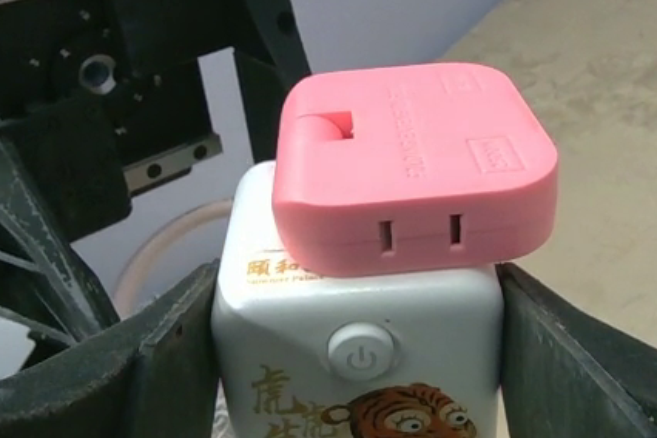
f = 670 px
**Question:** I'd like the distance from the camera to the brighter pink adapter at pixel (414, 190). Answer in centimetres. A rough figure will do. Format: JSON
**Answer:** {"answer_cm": 12}

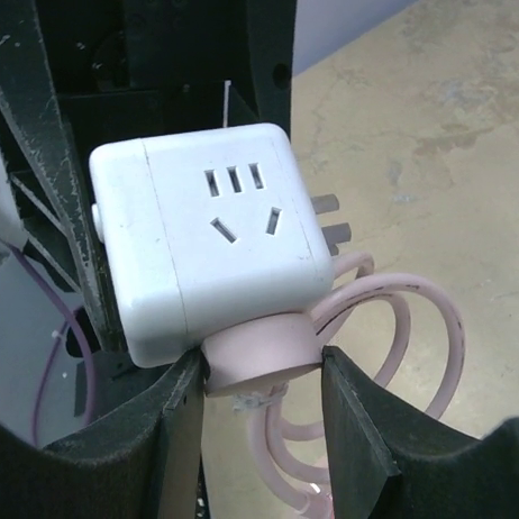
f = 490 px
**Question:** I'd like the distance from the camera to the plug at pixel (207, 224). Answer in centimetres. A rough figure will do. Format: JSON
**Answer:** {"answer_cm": 13}

